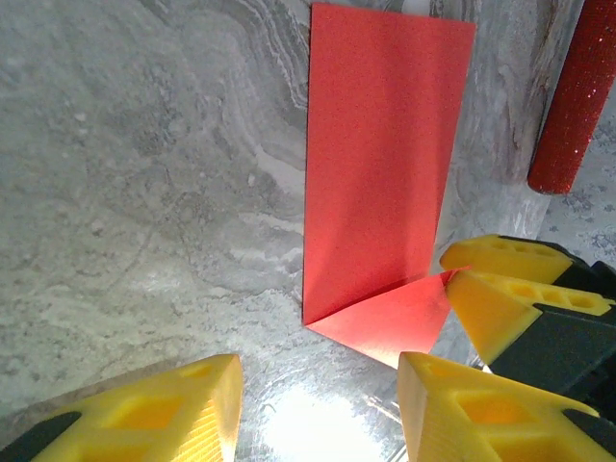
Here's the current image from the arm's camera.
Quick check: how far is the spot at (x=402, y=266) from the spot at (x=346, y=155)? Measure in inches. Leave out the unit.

3.4

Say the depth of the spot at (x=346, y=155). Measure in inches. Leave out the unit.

4.9

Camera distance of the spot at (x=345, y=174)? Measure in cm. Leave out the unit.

12.6

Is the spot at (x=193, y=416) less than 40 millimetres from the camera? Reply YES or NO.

NO

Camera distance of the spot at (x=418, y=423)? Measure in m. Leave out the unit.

0.076

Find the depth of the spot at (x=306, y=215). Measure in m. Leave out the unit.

0.118

